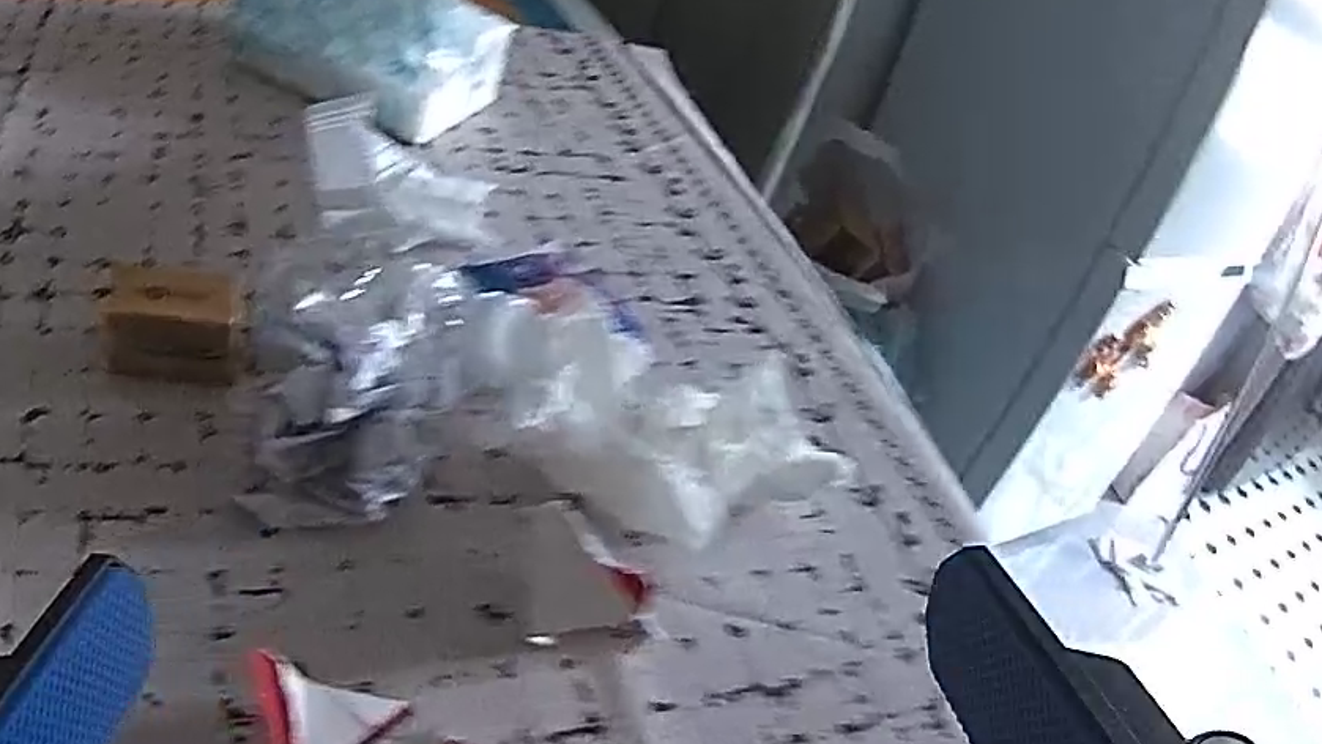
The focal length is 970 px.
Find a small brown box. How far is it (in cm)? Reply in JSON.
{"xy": [174, 322], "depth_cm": 31.0}
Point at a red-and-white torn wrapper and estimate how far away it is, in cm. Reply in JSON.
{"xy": [347, 740], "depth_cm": 23.4}
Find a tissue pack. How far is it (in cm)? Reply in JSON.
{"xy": [378, 38], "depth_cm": 49.5}
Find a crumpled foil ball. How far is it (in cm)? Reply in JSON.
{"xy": [339, 385], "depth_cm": 26.7}
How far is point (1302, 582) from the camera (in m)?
1.52
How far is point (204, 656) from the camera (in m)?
0.24
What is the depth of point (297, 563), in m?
0.28
